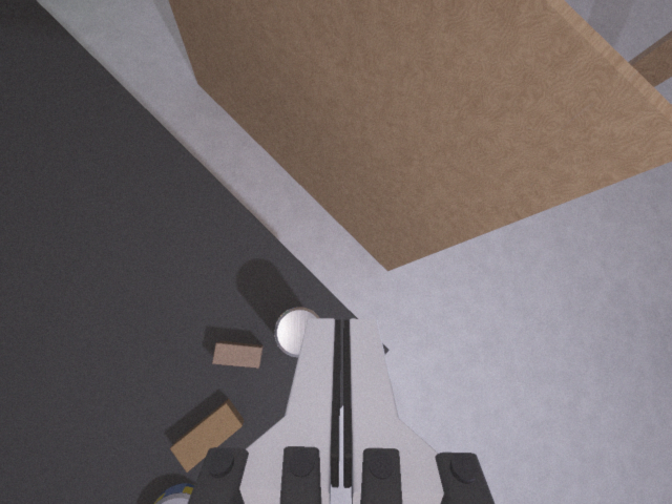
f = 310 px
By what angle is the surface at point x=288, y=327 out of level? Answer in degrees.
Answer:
0 degrees
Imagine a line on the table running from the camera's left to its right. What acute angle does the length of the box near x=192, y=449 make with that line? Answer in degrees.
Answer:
38 degrees
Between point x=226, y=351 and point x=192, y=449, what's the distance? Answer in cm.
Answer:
14.3 cm
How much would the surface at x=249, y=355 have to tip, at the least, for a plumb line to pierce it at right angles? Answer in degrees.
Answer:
0 degrees
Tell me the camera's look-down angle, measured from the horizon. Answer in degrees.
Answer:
75 degrees
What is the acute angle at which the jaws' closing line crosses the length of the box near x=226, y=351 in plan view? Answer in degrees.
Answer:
6 degrees
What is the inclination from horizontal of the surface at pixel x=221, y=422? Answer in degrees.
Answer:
0 degrees
